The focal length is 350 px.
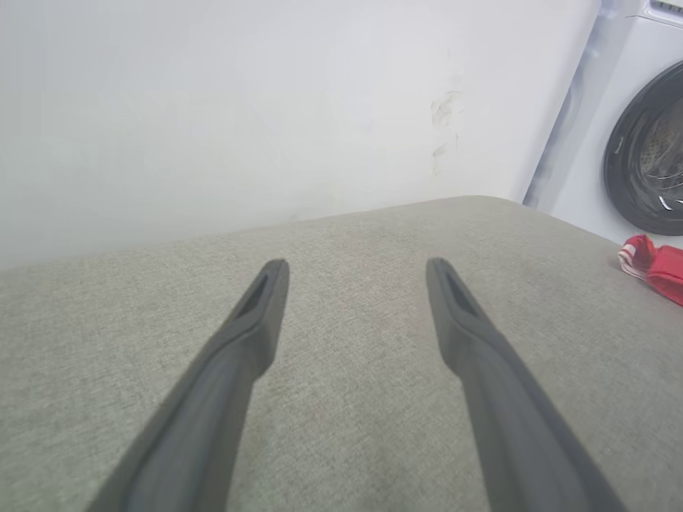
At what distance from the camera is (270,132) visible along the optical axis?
50.9cm

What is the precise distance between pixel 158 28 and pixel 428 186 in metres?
0.560

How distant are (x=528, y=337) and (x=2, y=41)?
528mm

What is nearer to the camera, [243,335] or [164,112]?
[243,335]

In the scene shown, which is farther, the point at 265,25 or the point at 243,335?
the point at 265,25

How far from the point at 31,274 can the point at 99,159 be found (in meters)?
0.203

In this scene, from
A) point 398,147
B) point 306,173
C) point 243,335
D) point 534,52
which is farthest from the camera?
point 534,52

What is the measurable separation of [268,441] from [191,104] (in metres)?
0.415

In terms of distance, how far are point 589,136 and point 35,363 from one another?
1.066 m

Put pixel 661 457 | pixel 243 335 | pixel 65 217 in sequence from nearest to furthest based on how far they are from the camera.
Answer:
pixel 243 335
pixel 661 457
pixel 65 217

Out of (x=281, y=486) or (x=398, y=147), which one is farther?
(x=398, y=147)

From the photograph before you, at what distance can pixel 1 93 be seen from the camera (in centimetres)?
34.1

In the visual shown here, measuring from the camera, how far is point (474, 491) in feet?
0.493

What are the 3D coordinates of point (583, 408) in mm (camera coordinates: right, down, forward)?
(144, 91, 196)

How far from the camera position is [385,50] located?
1.805 ft

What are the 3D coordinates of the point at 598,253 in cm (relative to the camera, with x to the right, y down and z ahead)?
(32.8, -0.3, 41.7)

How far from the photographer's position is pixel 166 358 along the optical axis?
0.197m

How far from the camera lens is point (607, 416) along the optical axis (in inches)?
7.63

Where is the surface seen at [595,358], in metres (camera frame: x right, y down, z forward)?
(0.183, 0.074, 0.236)

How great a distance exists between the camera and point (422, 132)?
0.682 m

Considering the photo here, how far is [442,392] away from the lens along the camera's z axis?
194 millimetres

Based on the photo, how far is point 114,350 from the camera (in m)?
0.199

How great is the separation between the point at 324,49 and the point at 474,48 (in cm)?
34.7
